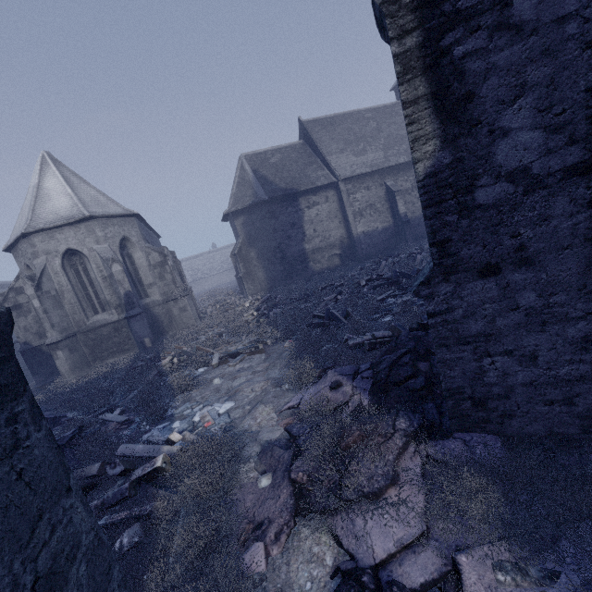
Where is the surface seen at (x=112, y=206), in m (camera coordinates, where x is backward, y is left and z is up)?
(-16.62, 10.31, 5.01)

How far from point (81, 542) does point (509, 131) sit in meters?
4.81

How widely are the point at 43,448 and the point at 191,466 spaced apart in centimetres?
255

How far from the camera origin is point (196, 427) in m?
6.29

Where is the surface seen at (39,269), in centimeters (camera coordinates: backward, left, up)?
(-1411, 1224, 126)

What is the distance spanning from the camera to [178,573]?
2932mm

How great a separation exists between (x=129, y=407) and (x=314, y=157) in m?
23.6

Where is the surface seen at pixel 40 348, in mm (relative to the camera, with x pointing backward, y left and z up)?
(-15781, 13636, -2786)

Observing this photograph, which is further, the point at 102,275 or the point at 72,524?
the point at 102,275

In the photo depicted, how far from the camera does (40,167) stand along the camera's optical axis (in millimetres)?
15836

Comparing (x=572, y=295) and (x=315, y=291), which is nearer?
(x=572, y=295)

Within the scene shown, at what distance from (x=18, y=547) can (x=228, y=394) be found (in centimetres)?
568

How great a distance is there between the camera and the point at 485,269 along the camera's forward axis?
9.38 feet

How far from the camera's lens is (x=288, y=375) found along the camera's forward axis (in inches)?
291

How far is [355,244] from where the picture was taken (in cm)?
2453

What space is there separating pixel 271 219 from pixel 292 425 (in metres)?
19.5

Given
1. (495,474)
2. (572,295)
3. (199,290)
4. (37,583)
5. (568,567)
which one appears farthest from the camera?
(199,290)

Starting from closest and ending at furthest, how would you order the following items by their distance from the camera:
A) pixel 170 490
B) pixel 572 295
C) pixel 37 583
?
1. pixel 37 583
2. pixel 572 295
3. pixel 170 490

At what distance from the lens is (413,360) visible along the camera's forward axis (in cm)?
505

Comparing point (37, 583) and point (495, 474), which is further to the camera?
point (495, 474)

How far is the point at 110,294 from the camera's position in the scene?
1547cm

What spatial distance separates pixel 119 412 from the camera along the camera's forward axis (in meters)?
8.42

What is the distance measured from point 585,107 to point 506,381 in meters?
2.48
